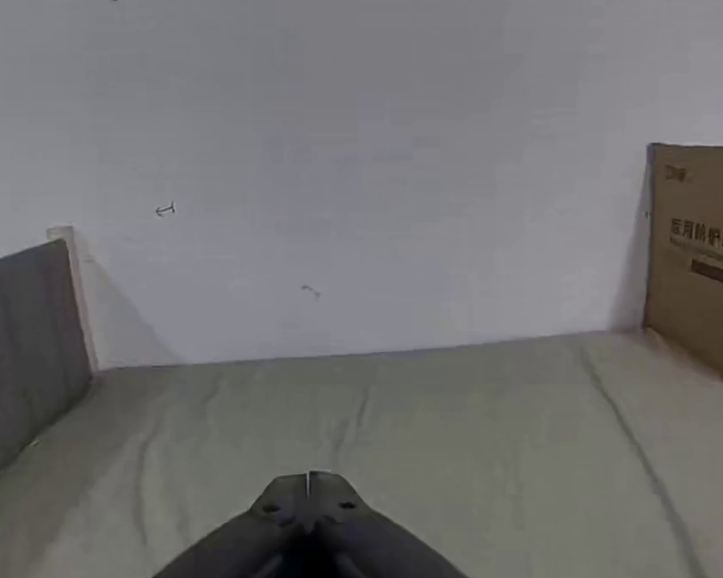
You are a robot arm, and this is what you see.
farther of point (461, 338) and point (305, 19) = point (461, 338)
farther of point (538, 81) and point (653, 459) = point (538, 81)
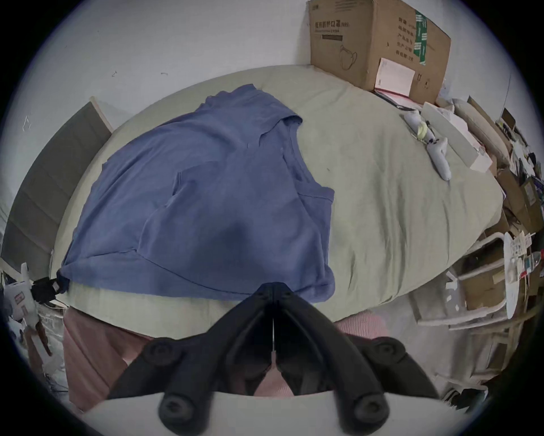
farther of point (222, 164) and point (355, 328) = point (222, 164)
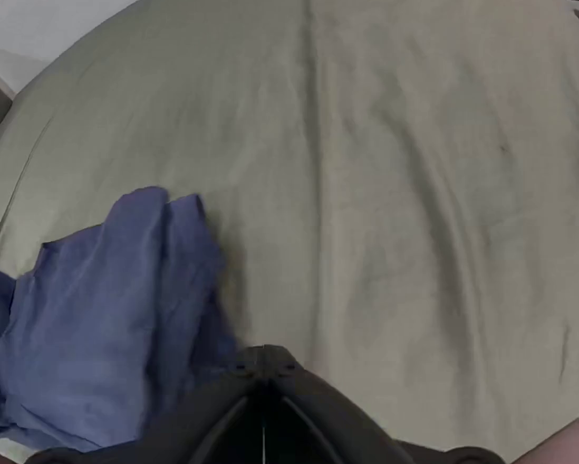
farther of point (458, 249) and point (373, 34) = point (373, 34)
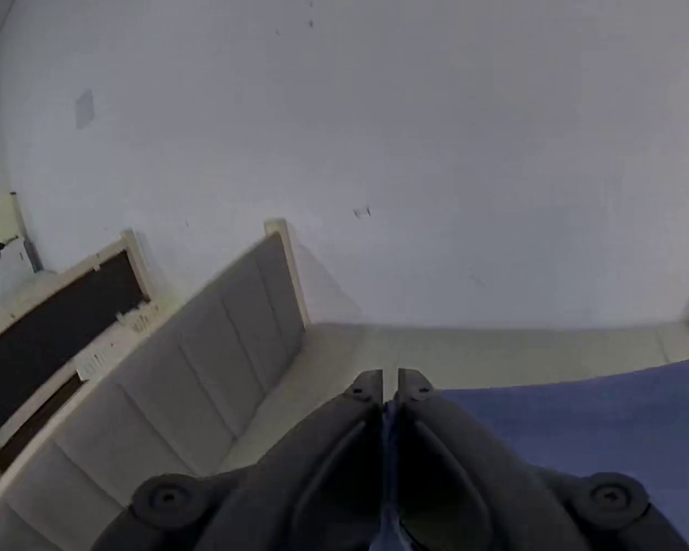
farther of point (550, 173) and point (152, 356) = point (550, 173)
